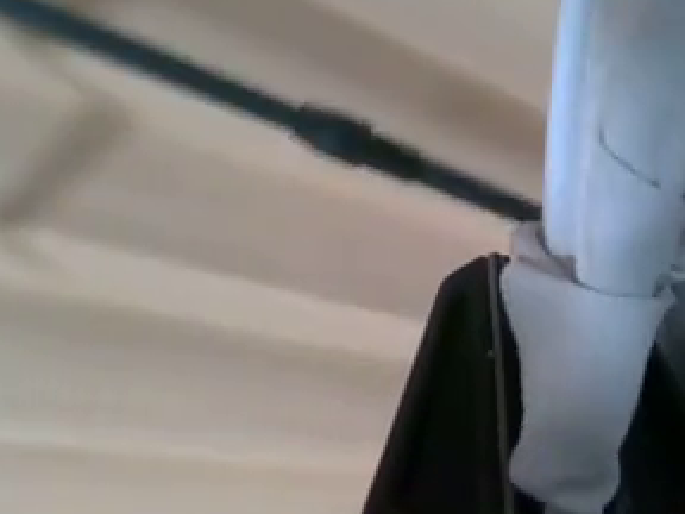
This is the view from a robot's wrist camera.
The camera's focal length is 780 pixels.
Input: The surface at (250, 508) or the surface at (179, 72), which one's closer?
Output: the surface at (179, 72)
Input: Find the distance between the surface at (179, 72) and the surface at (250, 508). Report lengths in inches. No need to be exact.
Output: 28 inches
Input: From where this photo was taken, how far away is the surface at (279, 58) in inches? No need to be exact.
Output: 30 inches
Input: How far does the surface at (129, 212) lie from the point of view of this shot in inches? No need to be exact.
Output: 31 inches
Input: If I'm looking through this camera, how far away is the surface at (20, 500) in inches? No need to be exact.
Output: 36 inches
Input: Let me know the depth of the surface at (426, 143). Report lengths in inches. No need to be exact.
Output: 33 inches
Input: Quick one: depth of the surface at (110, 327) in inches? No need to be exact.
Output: 34 inches
